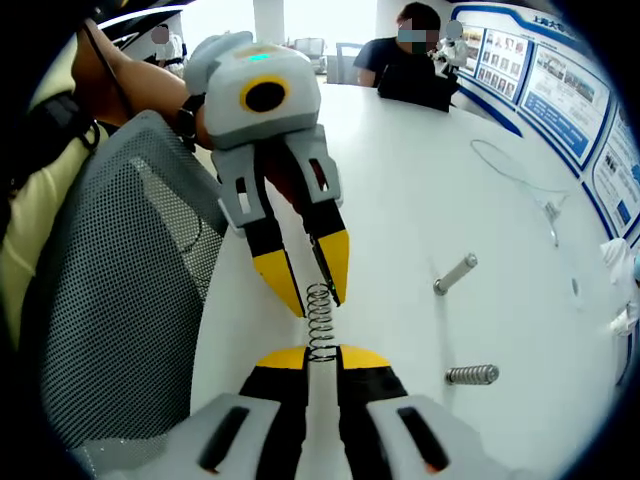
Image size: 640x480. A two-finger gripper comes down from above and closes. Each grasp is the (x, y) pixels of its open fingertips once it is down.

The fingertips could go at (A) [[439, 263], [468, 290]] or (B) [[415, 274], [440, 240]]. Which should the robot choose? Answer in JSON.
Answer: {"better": "A", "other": "misses"}

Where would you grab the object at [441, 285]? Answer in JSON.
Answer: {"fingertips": [[436, 266], [471, 284]]}

